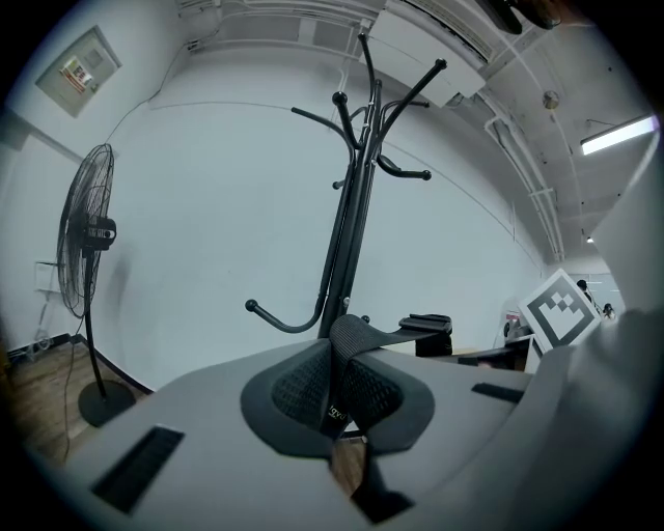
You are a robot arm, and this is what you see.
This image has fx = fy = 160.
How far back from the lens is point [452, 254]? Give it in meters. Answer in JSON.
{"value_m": 1.083}
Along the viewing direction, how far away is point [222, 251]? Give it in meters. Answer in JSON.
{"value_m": 0.693}
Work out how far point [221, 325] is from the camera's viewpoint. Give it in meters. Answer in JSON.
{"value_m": 0.671}
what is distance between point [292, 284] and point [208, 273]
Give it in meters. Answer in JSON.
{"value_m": 0.437}
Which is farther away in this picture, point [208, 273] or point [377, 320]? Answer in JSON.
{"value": "point [377, 320]"}
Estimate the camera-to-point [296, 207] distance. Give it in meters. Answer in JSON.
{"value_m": 0.799}
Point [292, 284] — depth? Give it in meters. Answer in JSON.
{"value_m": 0.775}
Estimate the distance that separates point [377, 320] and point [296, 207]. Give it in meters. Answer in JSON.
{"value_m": 0.797}
